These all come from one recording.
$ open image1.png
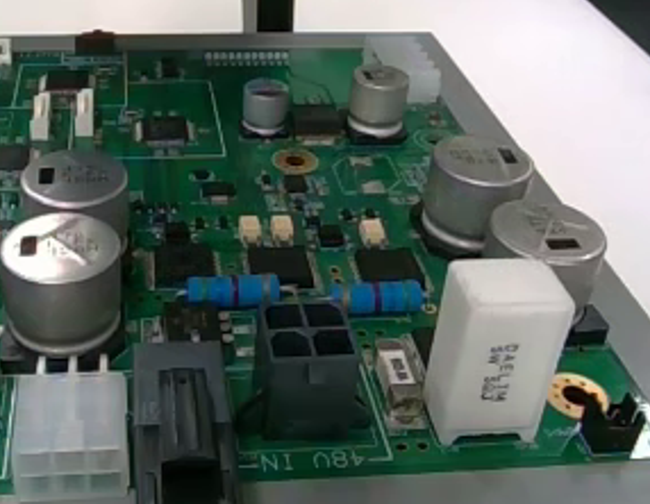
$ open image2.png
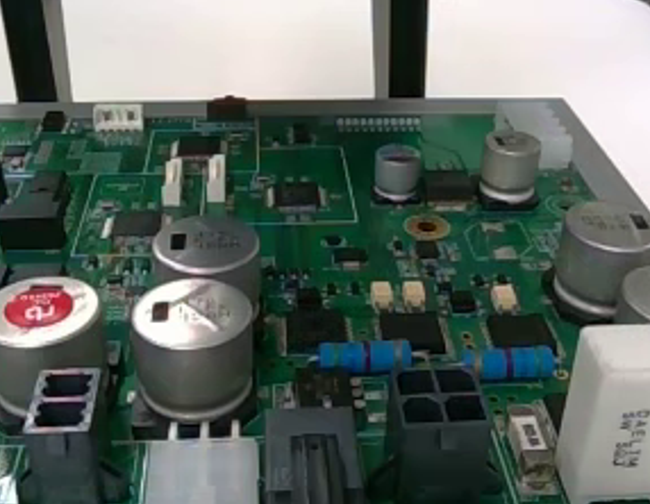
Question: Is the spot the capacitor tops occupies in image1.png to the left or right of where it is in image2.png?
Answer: Left.

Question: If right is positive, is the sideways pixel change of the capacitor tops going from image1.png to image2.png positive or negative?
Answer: Positive.

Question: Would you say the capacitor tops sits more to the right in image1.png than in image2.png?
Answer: No.

